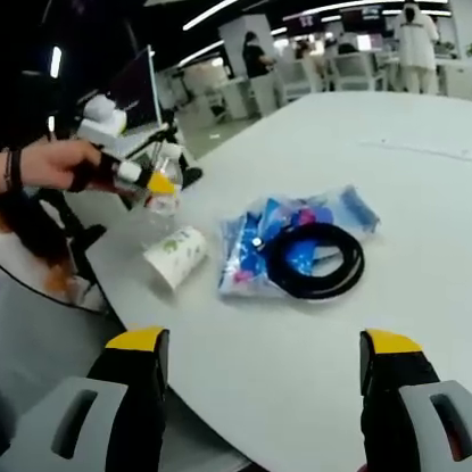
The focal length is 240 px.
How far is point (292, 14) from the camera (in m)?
2.53
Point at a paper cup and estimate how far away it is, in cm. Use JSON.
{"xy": [174, 257], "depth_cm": 29.4}
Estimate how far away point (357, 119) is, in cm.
63.2
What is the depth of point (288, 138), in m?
0.65
